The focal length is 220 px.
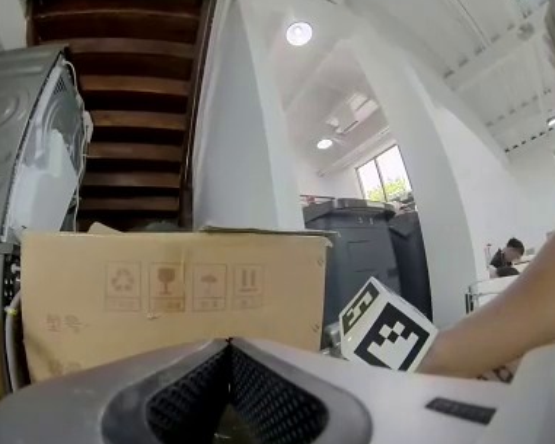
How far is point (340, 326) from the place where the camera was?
22.3cm

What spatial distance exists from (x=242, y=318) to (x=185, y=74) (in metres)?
1.841

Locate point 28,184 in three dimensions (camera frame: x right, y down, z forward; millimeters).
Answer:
(-769, -127, 413)

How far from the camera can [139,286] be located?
0.255 metres

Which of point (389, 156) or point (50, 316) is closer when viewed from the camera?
point (50, 316)

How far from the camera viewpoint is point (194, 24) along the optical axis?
1.170m

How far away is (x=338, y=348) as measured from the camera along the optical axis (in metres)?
0.215

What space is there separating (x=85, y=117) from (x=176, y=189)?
1.250m

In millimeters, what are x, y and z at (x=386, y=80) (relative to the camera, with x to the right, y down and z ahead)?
(721, -872, 1235)

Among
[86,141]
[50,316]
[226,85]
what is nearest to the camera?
[50,316]

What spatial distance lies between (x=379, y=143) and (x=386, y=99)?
6.108m

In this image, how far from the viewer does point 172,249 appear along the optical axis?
0.281 meters

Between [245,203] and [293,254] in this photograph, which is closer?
[293,254]

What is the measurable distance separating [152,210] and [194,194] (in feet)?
1.876

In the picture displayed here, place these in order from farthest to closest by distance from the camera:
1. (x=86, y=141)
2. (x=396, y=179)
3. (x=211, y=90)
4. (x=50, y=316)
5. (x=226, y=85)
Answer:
(x=396, y=179) → (x=211, y=90) → (x=226, y=85) → (x=86, y=141) → (x=50, y=316)

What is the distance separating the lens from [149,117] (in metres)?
1.526

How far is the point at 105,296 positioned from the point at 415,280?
59.61 inches

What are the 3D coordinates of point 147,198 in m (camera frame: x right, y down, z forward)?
(-1.395, -0.263, 2.103)

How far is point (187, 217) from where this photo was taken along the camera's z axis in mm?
2154

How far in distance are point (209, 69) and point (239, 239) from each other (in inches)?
69.50

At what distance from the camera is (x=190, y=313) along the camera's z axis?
28.2 centimetres

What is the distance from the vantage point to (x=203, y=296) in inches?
11.57

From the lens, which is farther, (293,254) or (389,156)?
(389,156)
